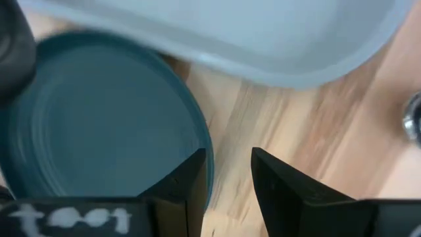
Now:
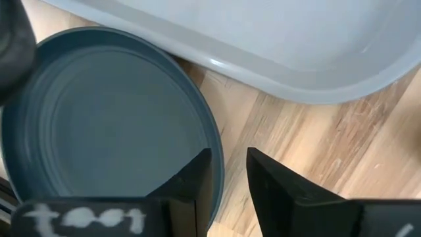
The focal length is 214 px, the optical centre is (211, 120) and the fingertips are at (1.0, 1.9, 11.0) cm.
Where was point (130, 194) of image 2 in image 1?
[123, 193]
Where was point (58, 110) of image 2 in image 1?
[50, 110]
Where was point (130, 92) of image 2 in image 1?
[121, 91]
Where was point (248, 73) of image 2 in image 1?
[234, 65]
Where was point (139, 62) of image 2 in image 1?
[129, 62]
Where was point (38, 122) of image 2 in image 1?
[30, 122]
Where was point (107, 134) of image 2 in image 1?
[100, 133]
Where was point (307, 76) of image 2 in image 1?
[287, 62]
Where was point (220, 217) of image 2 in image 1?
[215, 205]
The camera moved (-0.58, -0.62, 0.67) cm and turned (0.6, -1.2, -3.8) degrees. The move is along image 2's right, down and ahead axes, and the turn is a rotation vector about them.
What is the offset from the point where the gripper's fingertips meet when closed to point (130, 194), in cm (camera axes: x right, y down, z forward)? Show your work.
In image 1: (123, 193)
Lens distortion: small
Without the rotation = (123, 193) rotated by (-0.6, 1.2, 3.8) degrees = (123, 189)
Shift in x = 123 - 130 = -7 px, too small to triangulate
Depth ≈ 18.8 cm
Right of the camera = (x - centre x) · depth / focal length = (130 - 211) · 18.8 / 214 = -7.1 cm
Down from the camera = (y - centre y) · depth / focal length = (194 - 120) · 18.8 / 214 = 6.5 cm
Offset = (right, down, depth) - fingertips = (-7.1, 6.5, 18.8) - (1.0, 1.9, 11.0) = (-8.1, 4.6, 7.8) cm
Would closing now pinch that exact spot? no
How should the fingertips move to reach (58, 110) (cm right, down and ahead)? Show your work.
In image 1: (50, 110)
Lens distortion: small
Without the rotation = (50, 110) rotated by (-0.6, 1.2, 3.8) degrees = (58, 102)
Shift in y = 102 - 110 = -8 px, too small to triangulate
Depth ≈ 18.2 cm
Right of the camera ≈ -13.3 cm
Down from the camera ≈ -0.9 cm
Offset = (right, down, depth) - fingertips = (-13.3, -0.9, 18.2) - (1.0, 1.9, 11.0) = (-14.3, -2.8, 7.2) cm
Would closing now pinch that exact spot? no
